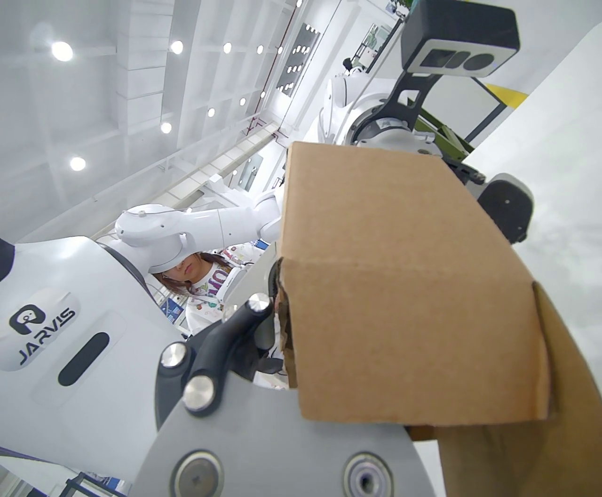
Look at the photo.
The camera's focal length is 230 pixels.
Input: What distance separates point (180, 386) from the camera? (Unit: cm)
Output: Around 6.4 cm.
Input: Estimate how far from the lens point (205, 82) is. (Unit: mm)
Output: Its depth is about 4822 mm.
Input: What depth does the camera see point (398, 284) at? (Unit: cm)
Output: Close to 6.2 cm.
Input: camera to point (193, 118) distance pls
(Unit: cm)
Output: Approximately 518.9 cm.
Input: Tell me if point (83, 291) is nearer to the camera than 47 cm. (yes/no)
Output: Yes
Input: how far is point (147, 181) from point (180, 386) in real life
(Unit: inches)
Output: About 239.4 in, straight-line.
